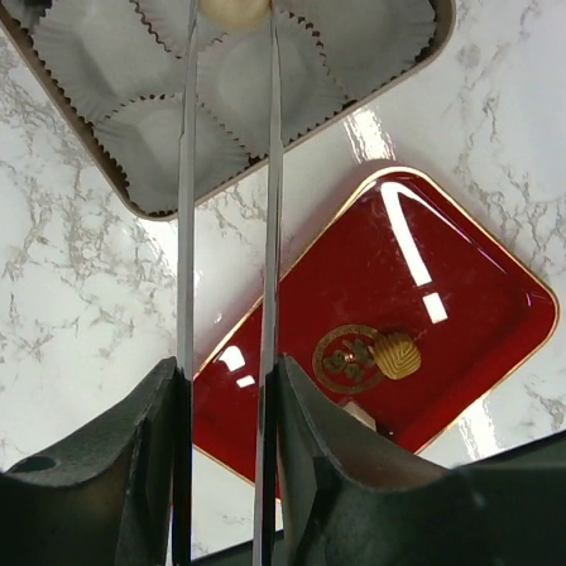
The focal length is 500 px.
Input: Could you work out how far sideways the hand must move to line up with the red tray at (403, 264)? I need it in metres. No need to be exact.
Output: Right by 0.11 m
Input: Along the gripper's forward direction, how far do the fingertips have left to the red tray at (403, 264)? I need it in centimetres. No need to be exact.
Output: About 15 cm
